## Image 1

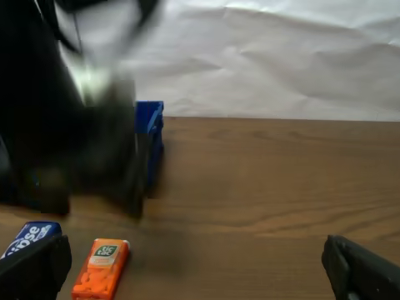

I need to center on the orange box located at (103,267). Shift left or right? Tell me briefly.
Confirmed: left.
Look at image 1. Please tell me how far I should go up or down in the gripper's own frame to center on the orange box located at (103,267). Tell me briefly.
14.9cm down.
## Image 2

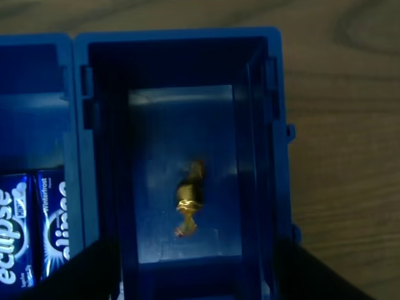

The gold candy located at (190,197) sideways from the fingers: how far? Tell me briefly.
Estimate: 0.8cm left.
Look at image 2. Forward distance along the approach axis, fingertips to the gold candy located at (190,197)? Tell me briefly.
Roughly 8.4cm.
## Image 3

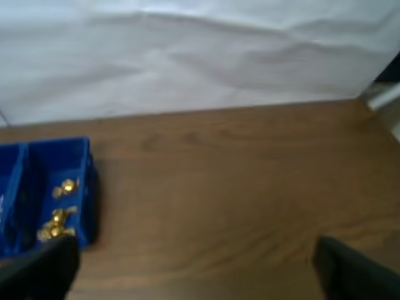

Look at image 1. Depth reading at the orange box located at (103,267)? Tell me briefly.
Roughly 26.3cm from the viewpoint.
